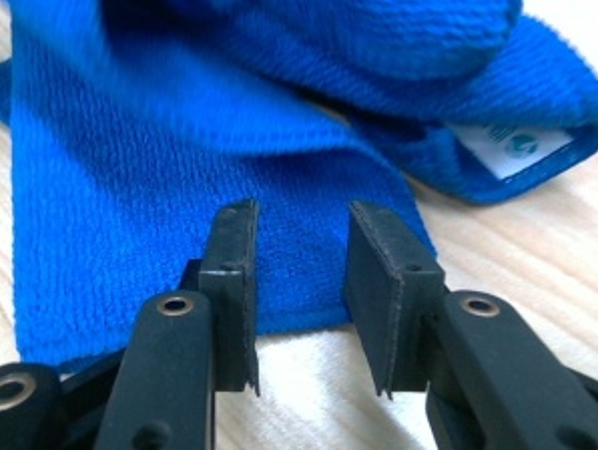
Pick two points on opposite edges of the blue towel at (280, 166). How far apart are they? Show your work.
Physical size: about 16.0 cm
Endpoints: (13, 166), (570, 166)
Size in pixels = 570 - 13 = 557 px
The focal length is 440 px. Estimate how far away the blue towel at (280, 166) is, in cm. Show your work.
Depth = focal length * physical size / size in pixels = 440 * 16.0 / 557 = 12.6 cm
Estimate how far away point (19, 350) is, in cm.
9.2
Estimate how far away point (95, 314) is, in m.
0.09
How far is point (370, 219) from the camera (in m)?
0.08
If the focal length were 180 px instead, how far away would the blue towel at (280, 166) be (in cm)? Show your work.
Depth = focal length * physical size / size in pixels = 180 * 16.0 / 557 = 5.2 cm
